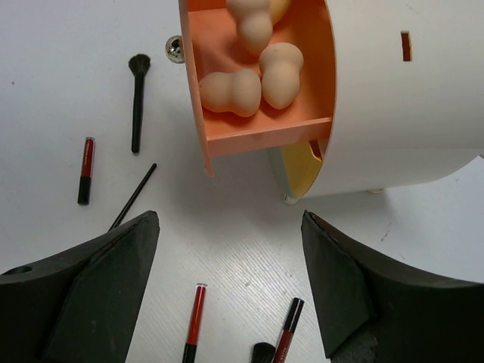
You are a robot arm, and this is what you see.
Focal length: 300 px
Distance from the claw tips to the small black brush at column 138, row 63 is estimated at 0.443 metres.
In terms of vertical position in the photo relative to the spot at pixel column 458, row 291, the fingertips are further up.
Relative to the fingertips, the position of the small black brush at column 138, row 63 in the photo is higher.
